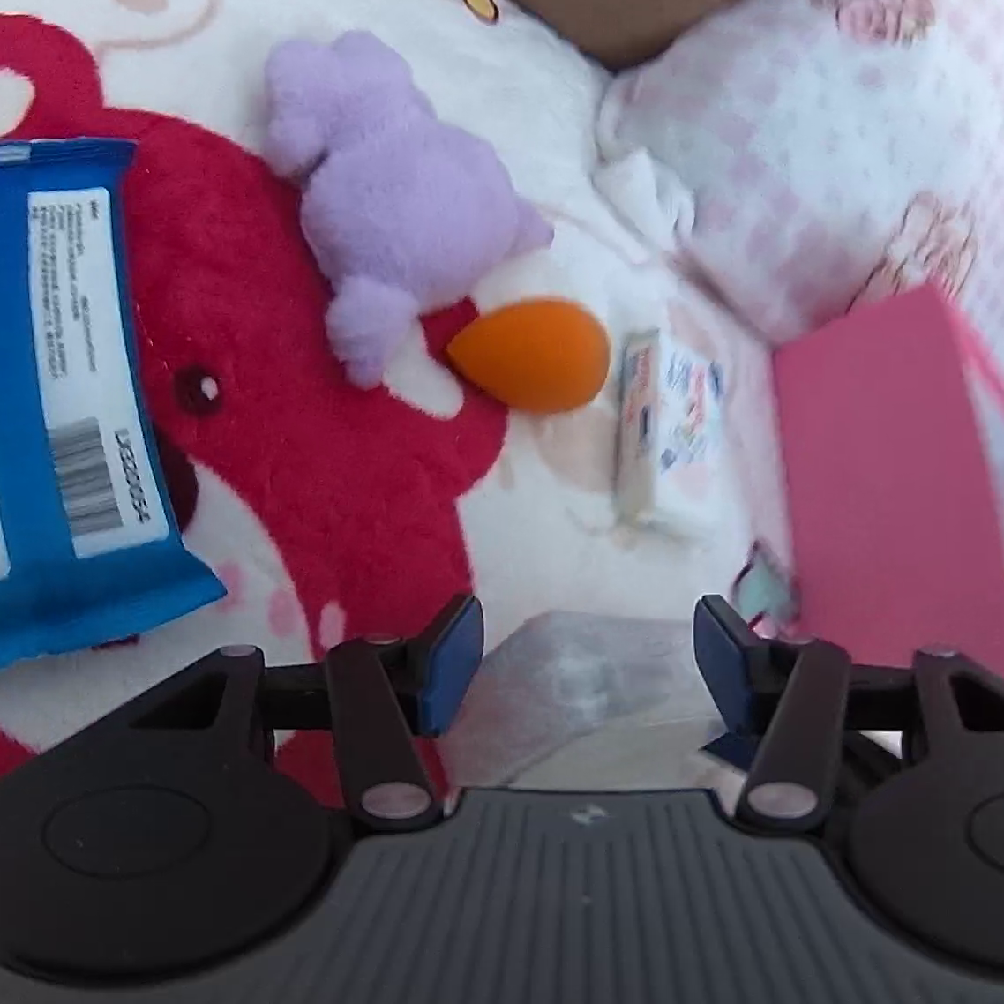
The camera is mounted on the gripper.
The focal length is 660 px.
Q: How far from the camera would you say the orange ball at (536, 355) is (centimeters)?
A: The z-distance from the camera to the orange ball at (536, 355) is 21.0 centimeters.
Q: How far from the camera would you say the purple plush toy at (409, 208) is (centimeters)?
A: The z-distance from the camera to the purple plush toy at (409, 208) is 17.1 centimeters.
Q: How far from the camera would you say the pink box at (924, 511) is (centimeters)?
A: The z-distance from the camera to the pink box at (924, 511) is 27.0 centimeters.
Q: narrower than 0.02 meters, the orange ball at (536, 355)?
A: No
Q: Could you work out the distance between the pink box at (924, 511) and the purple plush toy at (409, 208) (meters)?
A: Taking depth into account, the pink box at (924, 511) and the purple plush toy at (409, 208) are 0.244 meters apart.
